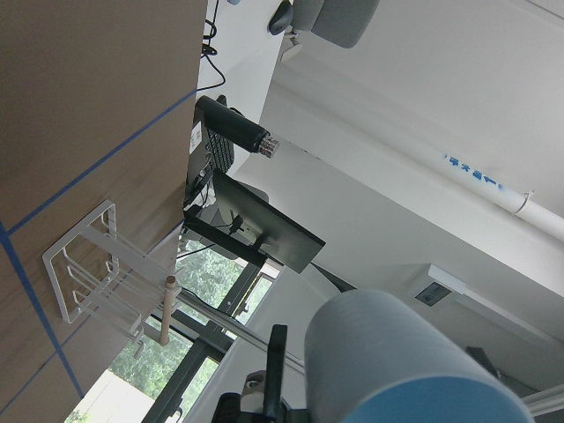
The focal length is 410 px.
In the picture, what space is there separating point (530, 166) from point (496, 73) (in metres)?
0.666

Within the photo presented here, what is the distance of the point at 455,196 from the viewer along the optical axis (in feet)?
8.044

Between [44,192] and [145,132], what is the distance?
0.638ft

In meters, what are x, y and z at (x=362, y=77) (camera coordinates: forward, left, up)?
(2.662, -0.521, 0.889)

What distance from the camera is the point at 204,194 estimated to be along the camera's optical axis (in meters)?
1.456

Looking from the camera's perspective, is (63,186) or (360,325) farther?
(63,186)

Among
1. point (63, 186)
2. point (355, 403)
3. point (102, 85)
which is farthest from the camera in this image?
point (63, 186)

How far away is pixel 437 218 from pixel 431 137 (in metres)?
0.680

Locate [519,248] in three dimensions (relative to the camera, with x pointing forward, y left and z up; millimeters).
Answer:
(2345, -1359, -201)

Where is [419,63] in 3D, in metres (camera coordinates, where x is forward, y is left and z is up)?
(2.436, -0.818, 0.898)

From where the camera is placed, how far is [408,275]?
8.790ft

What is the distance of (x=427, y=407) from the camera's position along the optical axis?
0.145 meters

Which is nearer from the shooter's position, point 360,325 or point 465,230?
point 360,325

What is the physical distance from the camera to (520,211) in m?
2.364

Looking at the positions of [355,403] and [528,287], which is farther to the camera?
[528,287]

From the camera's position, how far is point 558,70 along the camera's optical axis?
2.142m

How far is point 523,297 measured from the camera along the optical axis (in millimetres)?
2367

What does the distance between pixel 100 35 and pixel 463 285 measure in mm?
2497

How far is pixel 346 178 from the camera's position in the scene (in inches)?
92.79

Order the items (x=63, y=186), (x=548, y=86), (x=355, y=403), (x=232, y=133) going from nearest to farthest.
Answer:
(x=355, y=403), (x=63, y=186), (x=232, y=133), (x=548, y=86)

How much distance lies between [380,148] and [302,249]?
1.635m

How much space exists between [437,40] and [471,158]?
0.818m

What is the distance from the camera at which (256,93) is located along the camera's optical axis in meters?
1.406
